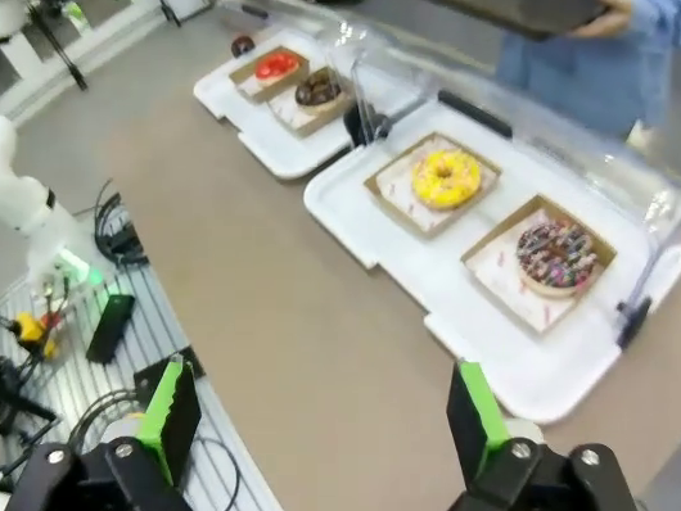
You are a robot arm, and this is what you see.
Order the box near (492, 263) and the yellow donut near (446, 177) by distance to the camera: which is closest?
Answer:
box
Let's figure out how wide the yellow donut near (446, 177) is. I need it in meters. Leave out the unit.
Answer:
0.090
